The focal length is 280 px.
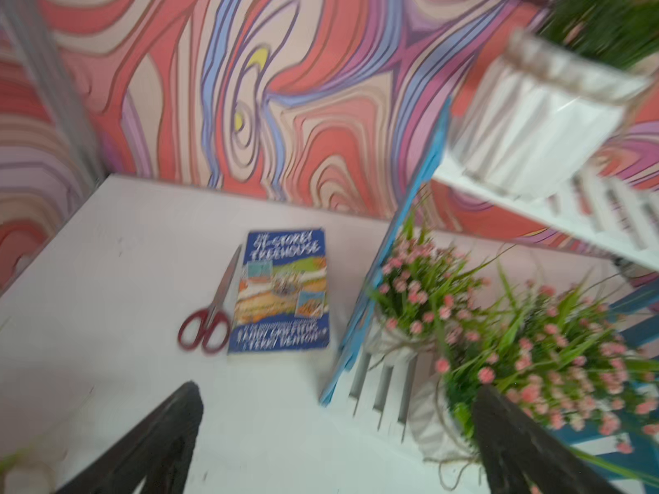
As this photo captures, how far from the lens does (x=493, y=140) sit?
0.191m

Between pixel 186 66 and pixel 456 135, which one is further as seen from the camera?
pixel 186 66

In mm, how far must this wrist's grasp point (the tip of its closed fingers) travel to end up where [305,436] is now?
279

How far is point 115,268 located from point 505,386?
0.505 m

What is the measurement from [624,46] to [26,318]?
0.610 metres

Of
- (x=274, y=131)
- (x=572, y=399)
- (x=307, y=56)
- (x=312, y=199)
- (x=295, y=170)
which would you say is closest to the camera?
(x=572, y=399)

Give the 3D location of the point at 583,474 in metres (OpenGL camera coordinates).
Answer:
(0.053, -0.044, -0.057)

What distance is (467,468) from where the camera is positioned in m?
0.328

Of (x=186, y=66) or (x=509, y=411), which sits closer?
(x=509, y=411)

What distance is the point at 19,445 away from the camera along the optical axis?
283 mm

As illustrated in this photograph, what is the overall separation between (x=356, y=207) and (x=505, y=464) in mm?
548

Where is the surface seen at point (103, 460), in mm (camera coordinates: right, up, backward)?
(-53, -47, -66)

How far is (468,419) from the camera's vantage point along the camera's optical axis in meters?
0.236

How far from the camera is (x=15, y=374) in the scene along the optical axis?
0.316 meters

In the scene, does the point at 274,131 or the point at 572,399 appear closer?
the point at 572,399

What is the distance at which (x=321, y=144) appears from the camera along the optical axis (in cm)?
51.3

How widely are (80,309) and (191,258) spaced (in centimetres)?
14.6

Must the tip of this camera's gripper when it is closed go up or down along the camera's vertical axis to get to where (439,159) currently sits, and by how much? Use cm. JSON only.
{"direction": "up", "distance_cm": 11.5}

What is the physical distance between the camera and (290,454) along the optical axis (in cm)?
31.2

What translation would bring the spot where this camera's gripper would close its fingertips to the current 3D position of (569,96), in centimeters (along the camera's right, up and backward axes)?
(13.7, 13.1, -6.0)

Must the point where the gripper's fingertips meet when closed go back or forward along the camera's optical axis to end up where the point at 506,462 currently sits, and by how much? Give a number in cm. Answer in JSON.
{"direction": "back", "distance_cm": 1.8}

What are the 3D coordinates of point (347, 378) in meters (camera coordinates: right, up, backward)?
(0.024, -0.162, -0.365)

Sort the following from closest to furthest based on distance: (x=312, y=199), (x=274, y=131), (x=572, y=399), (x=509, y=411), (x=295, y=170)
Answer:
(x=509, y=411) → (x=572, y=399) → (x=274, y=131) → (x=295, y=170) → (x=312, y=199)

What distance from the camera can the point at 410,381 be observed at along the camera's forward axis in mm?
378

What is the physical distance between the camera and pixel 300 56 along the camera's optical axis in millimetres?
419

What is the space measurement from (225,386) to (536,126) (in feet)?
1.266

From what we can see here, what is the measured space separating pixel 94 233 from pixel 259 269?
271 millimetres
